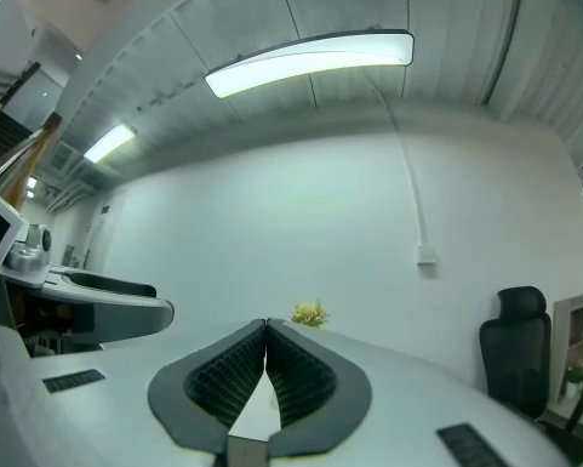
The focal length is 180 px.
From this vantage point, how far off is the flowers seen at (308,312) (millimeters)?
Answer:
657
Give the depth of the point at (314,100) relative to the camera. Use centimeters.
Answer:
138.1
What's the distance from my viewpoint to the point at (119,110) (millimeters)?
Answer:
1203
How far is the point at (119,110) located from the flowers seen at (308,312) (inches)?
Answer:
99.6
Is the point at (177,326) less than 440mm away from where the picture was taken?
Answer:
No
